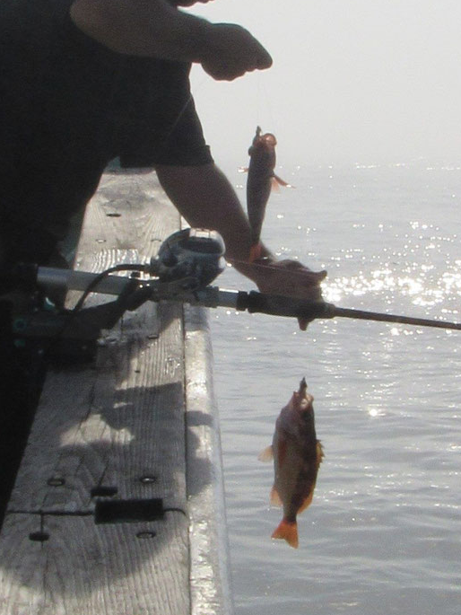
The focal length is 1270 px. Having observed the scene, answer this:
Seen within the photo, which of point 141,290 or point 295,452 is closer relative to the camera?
point 141,290

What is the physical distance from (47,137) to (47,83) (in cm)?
13

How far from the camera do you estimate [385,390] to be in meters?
11.7

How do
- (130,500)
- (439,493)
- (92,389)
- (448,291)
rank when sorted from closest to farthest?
(130,500)
(92,389)
(439,493)
(448,291)

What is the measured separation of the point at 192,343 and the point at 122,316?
196mm

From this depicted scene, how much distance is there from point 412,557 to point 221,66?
4.69 m

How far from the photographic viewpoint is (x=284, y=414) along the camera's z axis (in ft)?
11.8

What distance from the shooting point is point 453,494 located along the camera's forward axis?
817cm

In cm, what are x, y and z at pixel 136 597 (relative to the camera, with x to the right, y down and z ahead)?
(-13, 40, 176)

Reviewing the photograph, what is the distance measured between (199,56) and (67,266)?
1.21 metres

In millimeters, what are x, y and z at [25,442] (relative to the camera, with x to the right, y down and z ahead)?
(-519, 340, 3216)

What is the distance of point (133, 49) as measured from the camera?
8.90 feet

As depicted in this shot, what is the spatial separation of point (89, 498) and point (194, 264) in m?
1.07

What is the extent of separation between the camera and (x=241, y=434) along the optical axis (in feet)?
29.7

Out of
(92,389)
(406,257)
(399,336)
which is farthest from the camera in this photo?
(406,257)

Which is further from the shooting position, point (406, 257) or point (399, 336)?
point (406, 257)

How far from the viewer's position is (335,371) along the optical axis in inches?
495

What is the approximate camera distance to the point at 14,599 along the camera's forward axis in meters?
1.76

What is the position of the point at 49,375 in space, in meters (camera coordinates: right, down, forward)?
(-0.41, 0.15, 2.89)

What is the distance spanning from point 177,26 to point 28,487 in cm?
107

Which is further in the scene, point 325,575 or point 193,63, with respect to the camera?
point 325,575

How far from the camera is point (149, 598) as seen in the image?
1758 mm

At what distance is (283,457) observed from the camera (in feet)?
12.0
